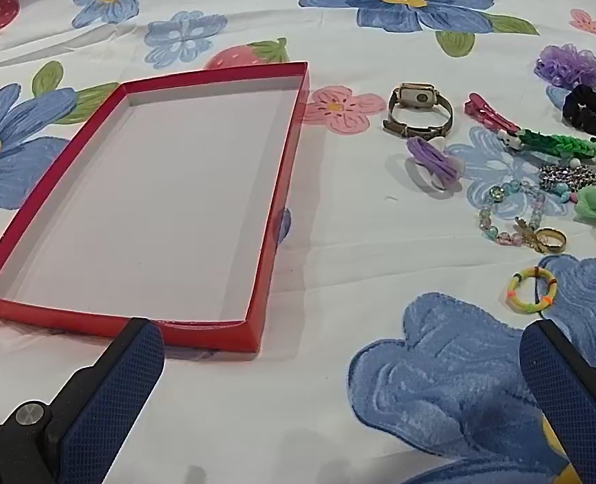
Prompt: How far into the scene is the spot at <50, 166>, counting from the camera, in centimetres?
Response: 32.6 cm

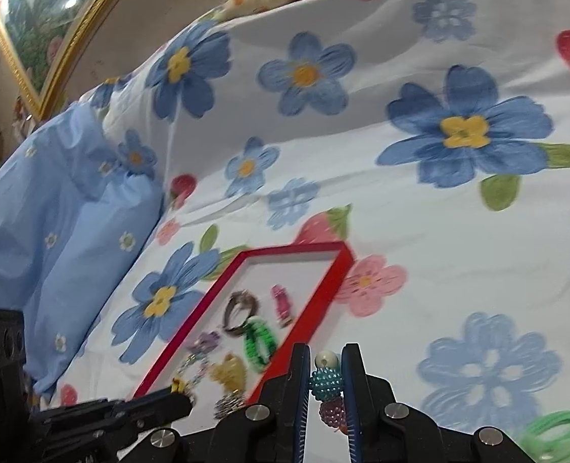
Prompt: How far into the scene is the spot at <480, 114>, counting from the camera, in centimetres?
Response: 39.7 cm

